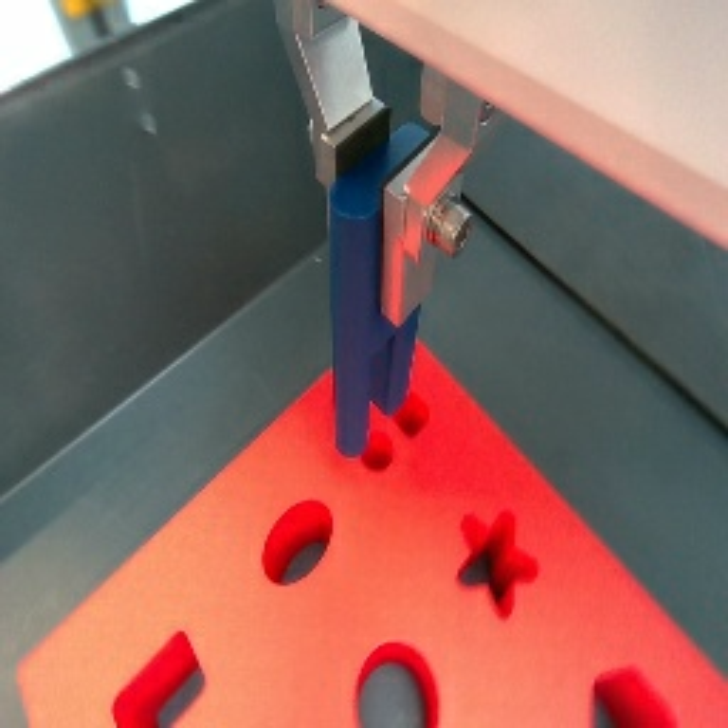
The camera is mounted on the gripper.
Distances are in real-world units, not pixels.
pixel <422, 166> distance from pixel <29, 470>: 300 mm
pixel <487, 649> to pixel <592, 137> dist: 175 mm
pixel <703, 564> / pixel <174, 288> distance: 352 mm
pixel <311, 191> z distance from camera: 344 mm
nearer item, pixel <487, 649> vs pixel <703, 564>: Pixel <487, 649>
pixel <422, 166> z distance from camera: 115 mm
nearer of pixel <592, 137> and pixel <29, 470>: Pixel <592, 137>
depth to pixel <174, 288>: 305 mm
